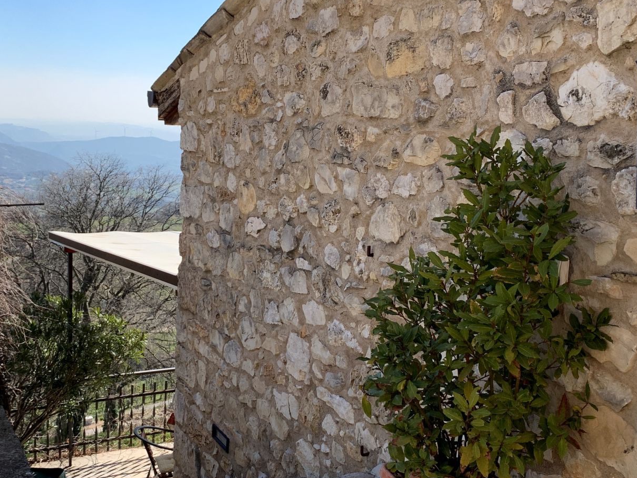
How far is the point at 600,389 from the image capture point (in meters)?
2.22

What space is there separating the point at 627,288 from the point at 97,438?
1090 cm

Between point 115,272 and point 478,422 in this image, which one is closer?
point 478,422

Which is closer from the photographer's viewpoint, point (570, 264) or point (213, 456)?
point (570, 264)

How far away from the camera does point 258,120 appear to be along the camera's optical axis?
160 inches

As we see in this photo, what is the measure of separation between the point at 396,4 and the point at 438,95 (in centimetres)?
48

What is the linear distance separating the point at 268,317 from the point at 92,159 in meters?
21.4

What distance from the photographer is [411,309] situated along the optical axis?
2429 mm

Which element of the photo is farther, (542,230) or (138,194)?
(138,194)

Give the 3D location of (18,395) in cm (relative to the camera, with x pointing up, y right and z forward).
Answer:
(-184, -353, 821)

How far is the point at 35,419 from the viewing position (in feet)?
28.3

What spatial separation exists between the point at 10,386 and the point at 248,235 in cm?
514

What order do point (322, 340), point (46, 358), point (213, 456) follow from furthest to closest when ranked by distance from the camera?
point (46, 358), point (213, 456), point (322, 340)

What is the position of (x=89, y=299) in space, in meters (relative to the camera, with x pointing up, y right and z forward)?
(-1.63, -6.09, 18.70)

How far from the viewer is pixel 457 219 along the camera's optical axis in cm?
229

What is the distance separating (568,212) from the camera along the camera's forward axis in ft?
7.11

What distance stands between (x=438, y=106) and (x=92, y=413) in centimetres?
1429

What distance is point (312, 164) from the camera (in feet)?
11.8

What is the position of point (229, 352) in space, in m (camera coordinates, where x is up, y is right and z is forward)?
(-0.72, -0.57, 4.54)

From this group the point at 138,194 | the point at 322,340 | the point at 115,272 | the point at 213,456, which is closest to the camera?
the point at 322,340

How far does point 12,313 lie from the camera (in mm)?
7786

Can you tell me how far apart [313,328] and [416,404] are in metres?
1.37

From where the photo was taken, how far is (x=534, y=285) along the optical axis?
2.17m
